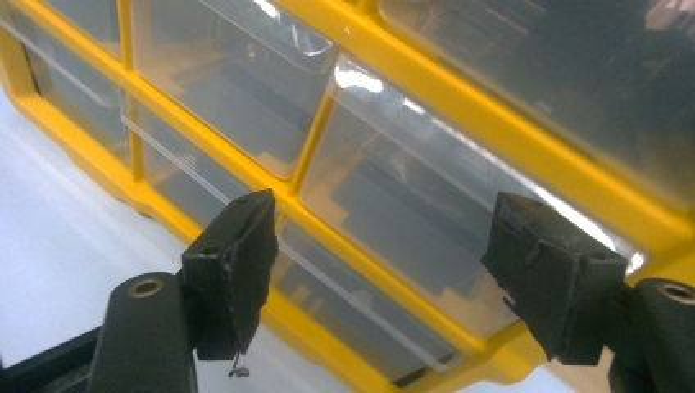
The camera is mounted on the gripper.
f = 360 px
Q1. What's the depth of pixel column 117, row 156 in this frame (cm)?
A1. 27 centimetres

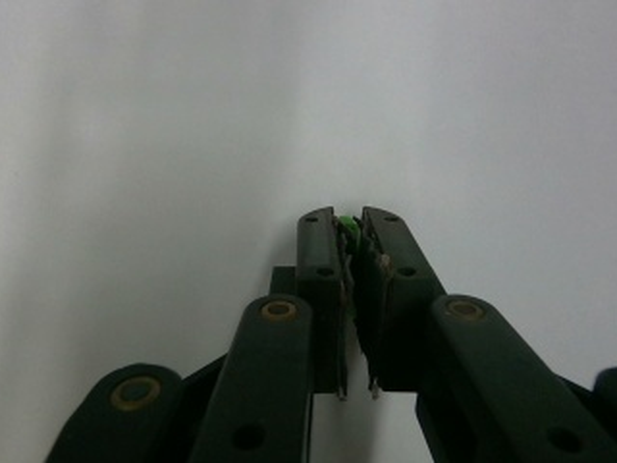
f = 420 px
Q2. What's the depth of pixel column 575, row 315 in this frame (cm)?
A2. 11 centimetres

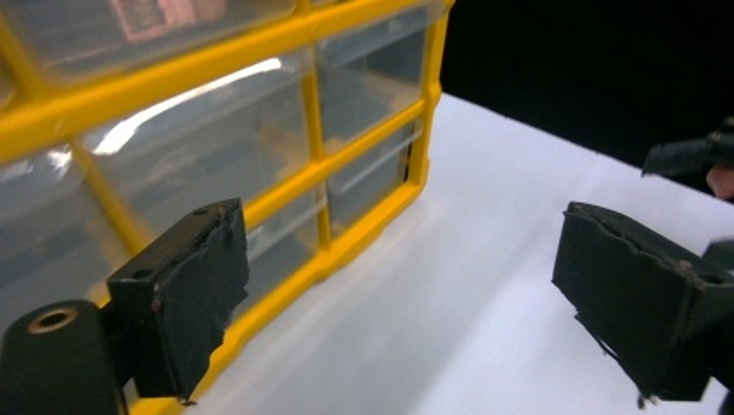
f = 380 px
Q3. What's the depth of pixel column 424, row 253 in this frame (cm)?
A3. 36 centimetres

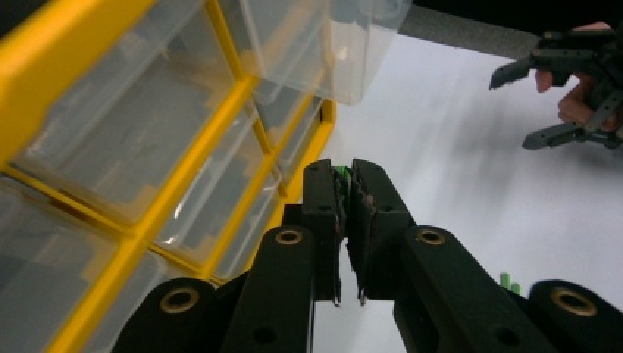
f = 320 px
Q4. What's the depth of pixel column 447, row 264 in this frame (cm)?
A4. 6 centimetres

